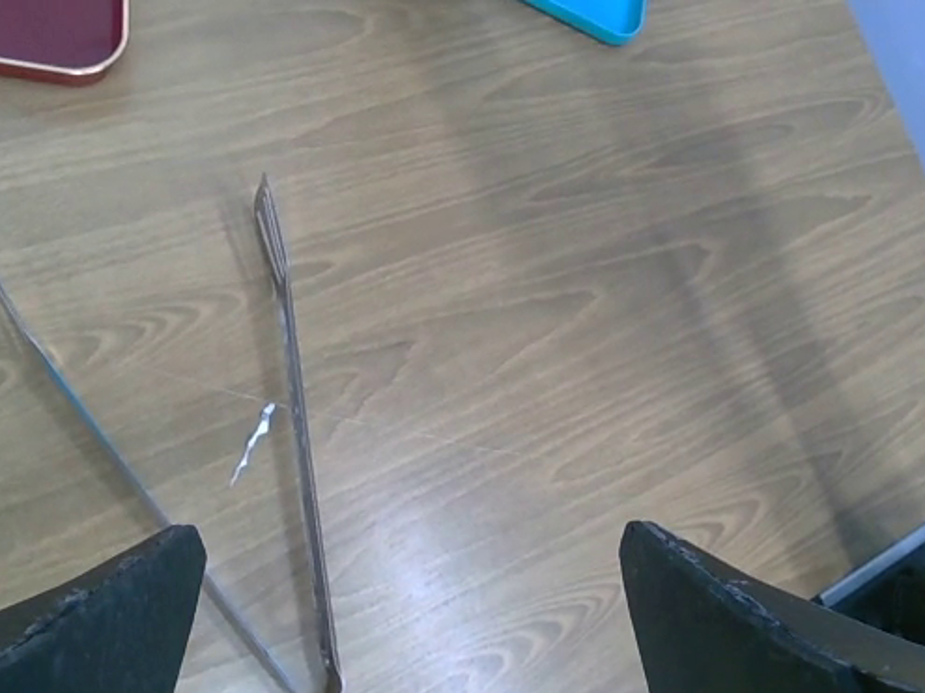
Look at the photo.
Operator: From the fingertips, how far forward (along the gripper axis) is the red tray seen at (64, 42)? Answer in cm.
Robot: 32.5 cm
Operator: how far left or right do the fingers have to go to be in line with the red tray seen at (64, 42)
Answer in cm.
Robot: 18.1 cm to the left
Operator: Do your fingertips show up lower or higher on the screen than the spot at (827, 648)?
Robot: higher
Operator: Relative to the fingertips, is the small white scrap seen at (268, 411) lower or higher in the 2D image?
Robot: higher
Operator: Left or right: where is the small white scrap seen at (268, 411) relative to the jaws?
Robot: left
